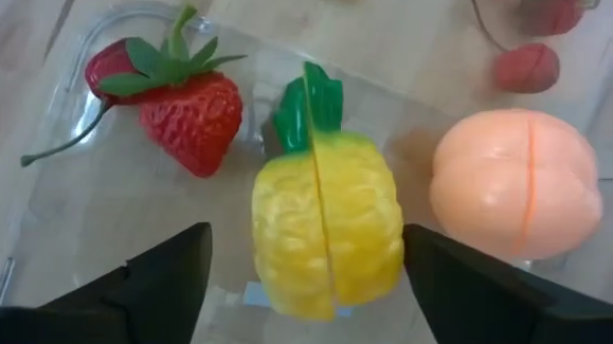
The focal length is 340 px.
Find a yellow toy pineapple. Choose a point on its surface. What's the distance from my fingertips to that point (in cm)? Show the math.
Where the fingertips would meet: at (308, 238), depth ≈ 11.0 cm
Yellow toy pineapple: at (327, 211), depth ≈ 9.3 cm
Ahead = object depth − fingertip depth = 9.3 − 11.0 = -1.7 cm
Right of the fingertips ≈ 0.4 cm
Down from the fingertips ≈ -1.0 cm
Distance = √(ahead² + right² + down²) = √((-1.7)² + 0.4² + (-1.0)²) = 2.0 cm
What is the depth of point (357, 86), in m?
0.143
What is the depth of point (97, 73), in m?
0.107
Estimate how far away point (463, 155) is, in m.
0.115
